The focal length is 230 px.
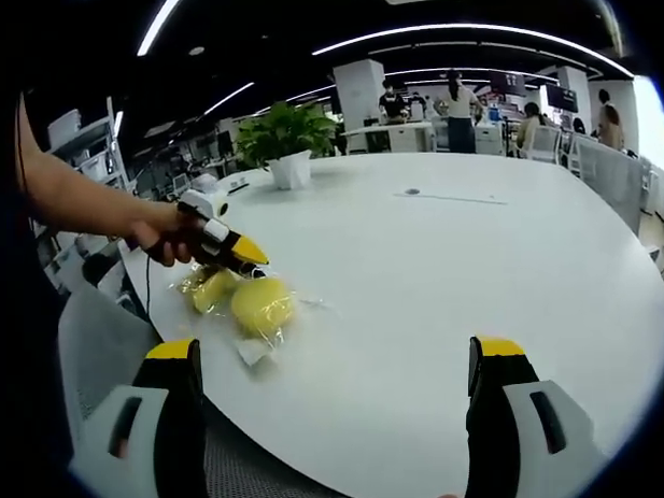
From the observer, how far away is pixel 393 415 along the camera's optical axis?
15.1 cm

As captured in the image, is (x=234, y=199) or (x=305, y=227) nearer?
(x=305, y=227)

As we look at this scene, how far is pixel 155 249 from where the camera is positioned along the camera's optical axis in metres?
0.264

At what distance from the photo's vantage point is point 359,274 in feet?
1.065

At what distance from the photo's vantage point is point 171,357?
0.238 ft

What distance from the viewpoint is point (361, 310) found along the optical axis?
0.268 metres

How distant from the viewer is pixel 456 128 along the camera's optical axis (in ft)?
6.739

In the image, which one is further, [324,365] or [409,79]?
[409,79]

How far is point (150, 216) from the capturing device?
24.6 centimetres

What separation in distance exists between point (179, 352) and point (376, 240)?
0.354 metres

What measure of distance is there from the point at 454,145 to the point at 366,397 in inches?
110.34

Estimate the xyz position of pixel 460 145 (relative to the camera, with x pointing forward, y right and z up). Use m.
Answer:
(2.149, 1.499, 1.202)

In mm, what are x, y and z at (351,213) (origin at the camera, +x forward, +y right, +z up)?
(511, 44, 81)

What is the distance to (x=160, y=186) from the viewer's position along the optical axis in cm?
447.6

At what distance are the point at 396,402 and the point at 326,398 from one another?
2.53 inches

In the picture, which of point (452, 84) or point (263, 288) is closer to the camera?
point (263, 288)

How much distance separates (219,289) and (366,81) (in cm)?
577.2
